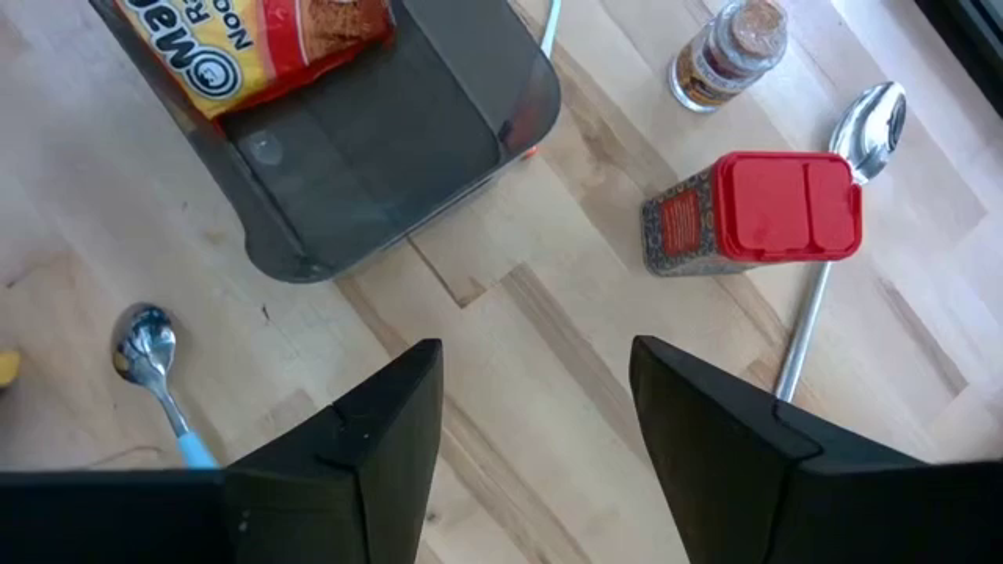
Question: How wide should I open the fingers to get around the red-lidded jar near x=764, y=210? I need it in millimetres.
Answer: 48

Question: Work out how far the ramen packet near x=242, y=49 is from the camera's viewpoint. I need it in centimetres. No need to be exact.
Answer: 23

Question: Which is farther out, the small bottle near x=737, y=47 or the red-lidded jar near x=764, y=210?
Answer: small bottle

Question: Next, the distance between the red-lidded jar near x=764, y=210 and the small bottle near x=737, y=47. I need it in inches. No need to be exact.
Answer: 4

